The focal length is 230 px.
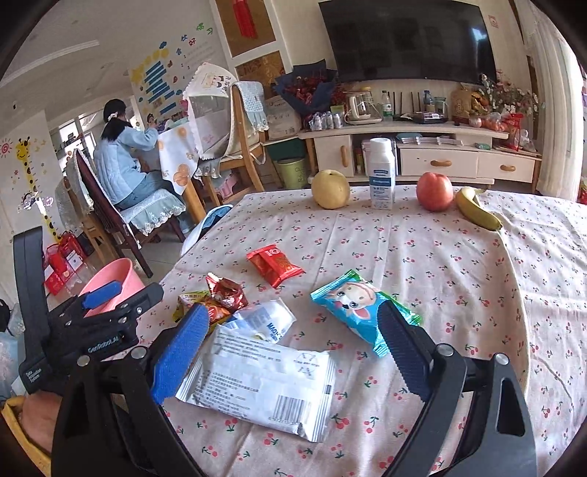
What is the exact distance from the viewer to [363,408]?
0.520ft

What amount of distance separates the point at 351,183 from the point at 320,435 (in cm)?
150.0

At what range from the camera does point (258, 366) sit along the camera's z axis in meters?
0.19

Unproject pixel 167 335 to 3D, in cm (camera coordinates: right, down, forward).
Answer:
(-5.4, 3.9, 7.8)

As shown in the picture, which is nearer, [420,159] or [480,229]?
[480,229]

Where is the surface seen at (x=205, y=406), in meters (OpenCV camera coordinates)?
(-0.084, 0.153, 0.160)

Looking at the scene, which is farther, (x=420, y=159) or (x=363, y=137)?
(x=363, y=137)

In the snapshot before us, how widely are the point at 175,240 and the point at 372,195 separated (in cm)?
157.9

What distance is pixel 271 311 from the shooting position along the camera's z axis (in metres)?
0.25

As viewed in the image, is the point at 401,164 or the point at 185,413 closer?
the point at 185,413

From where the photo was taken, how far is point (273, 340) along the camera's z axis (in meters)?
0.23

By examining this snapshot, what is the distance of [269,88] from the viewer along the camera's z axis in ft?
4.84

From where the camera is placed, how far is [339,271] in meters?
0.32

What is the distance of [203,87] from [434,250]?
1.40m

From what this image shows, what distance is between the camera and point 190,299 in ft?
0.90

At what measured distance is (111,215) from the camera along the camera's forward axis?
0.95 m

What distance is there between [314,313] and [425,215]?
27.7cm

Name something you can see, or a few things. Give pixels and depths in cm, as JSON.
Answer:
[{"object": "white wrapper", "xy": [264, 381], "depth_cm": 17.6}, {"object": "blue wrapper", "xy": [360, 304], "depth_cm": 23.6}]
